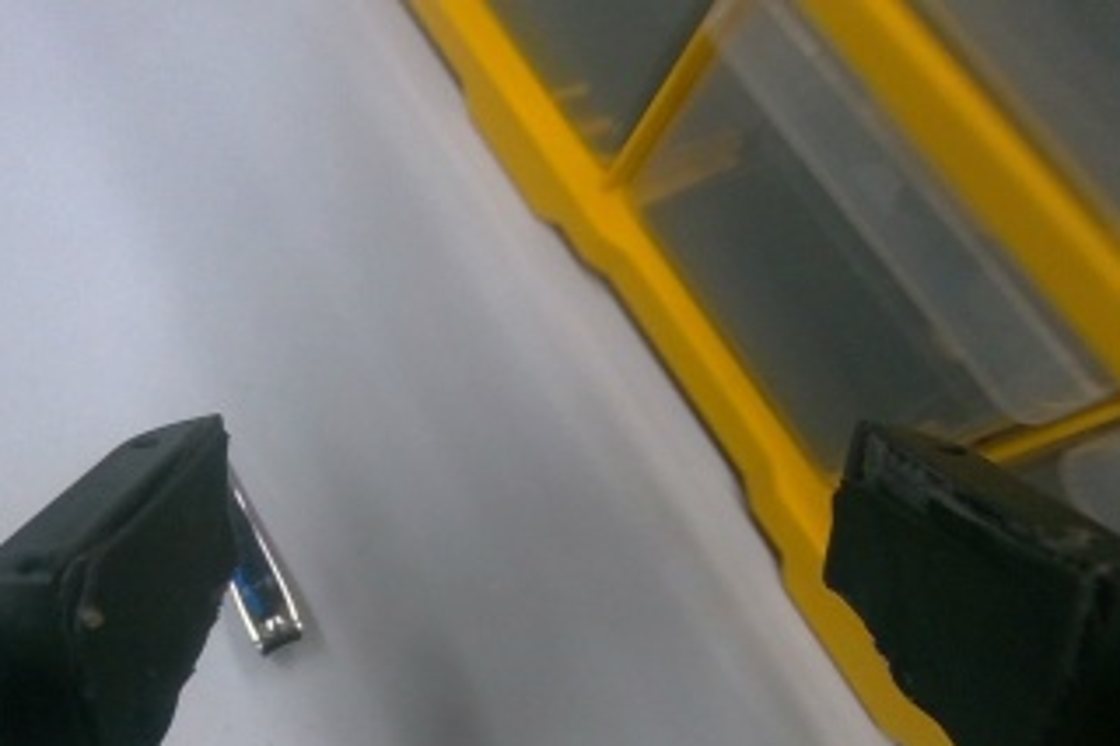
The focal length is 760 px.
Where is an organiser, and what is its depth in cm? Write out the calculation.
Location: (883, 323)
Edges: (694, 95), (975, 435)
Apparent span = sqrt((975 - 694)^2 + (435 - 95)^2) = 441 px
Physical span: about 10.8 cm
Depth = focal length * physical span / apparent span = 760 * 10.8 / 441 = 18.6 cm
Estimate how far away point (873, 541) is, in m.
0.088
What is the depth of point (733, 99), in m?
0.190
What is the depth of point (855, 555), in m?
0.092
